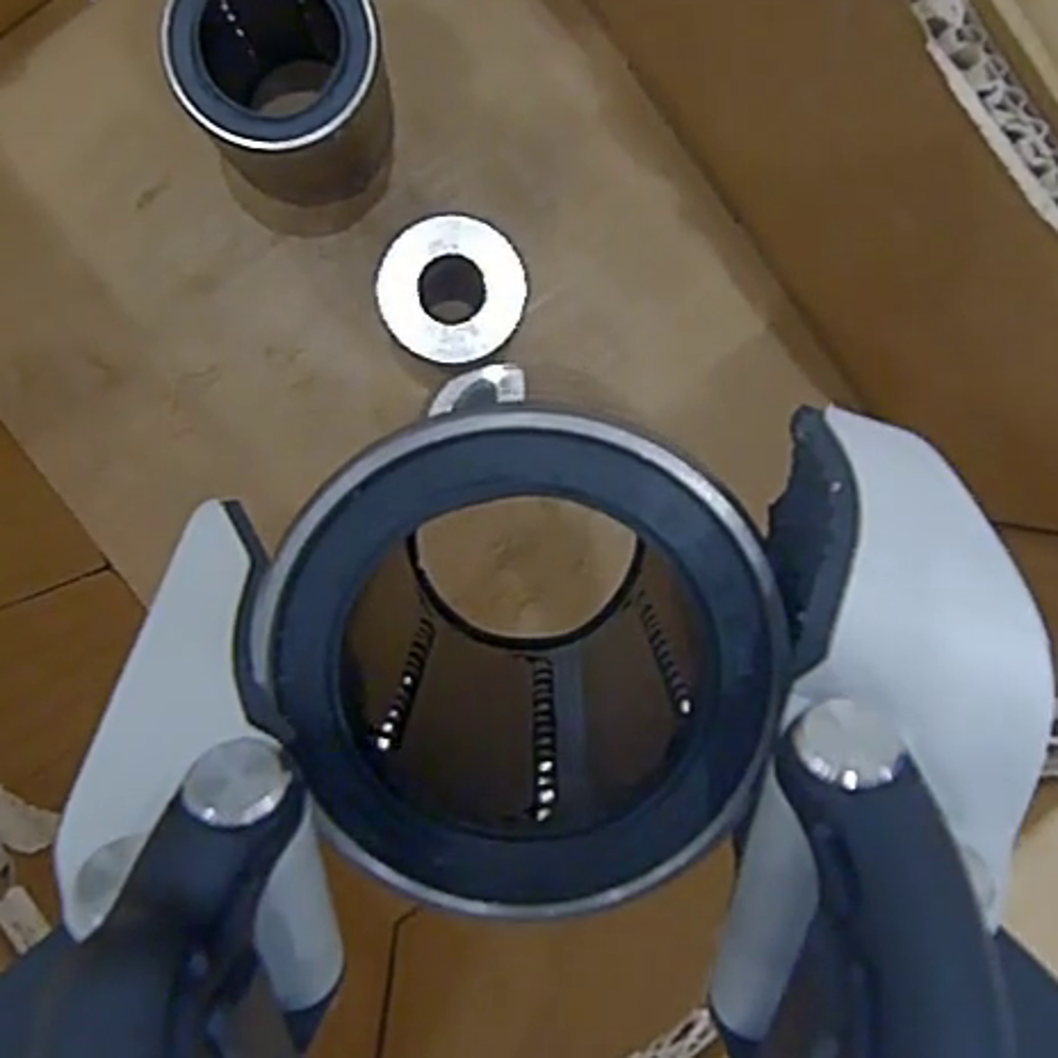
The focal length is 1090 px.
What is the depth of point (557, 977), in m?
0.243
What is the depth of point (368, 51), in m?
0.255
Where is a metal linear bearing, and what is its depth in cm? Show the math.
Pixel: (329, 678)
Edge pixels: (386, 440), (669, 882)
Size in the image = sqrt((669 - 386)**2 + (882 - 440)**2) = 525 px
Real size ~ 4.9 cm
Depth = focal length * real size / size in the image = 1090 * 4.9 / 525 = 10.2 cm
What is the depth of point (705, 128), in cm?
30.9
